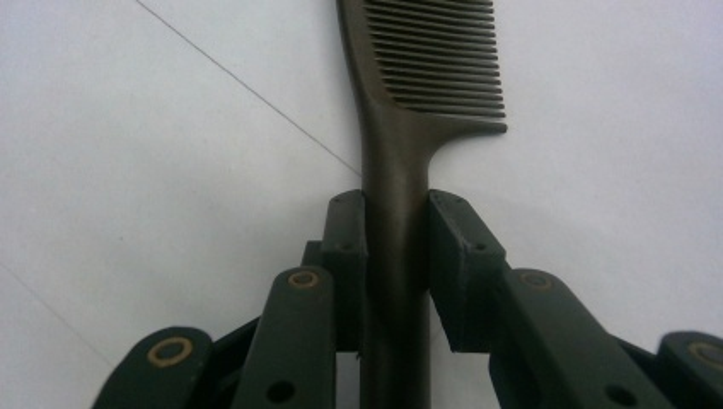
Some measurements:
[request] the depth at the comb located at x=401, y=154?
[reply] around 90 mm
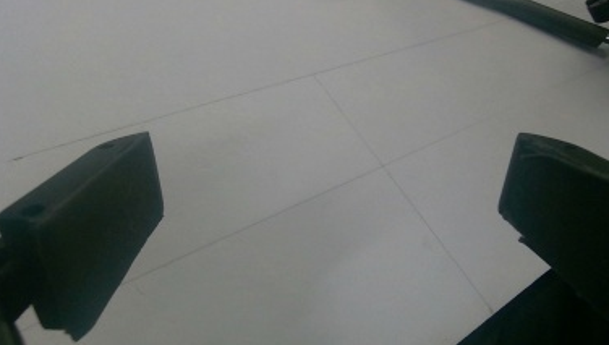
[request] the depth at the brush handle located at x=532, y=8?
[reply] around 364 mm
